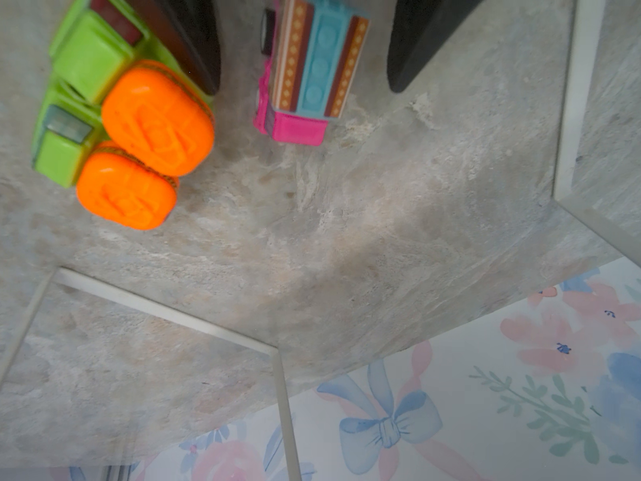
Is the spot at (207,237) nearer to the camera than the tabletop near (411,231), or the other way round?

the spot at (207,237)

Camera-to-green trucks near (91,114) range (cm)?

about 8.6 cm

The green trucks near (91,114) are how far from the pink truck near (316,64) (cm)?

about 7.8 cm

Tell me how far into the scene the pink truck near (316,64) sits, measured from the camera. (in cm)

about 8.1 cm

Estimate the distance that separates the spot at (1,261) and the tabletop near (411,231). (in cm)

about 24.9 cm

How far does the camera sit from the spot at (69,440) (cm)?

about 32.4 cm

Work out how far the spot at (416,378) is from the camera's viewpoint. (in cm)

about 39.8 cm

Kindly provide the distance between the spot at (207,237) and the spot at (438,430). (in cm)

about 37.7 cm

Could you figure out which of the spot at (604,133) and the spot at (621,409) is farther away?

the spot at (621,409)

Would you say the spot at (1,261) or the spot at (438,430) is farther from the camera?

the spot at (438,430)

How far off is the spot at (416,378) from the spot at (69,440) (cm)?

about 46.1 cm

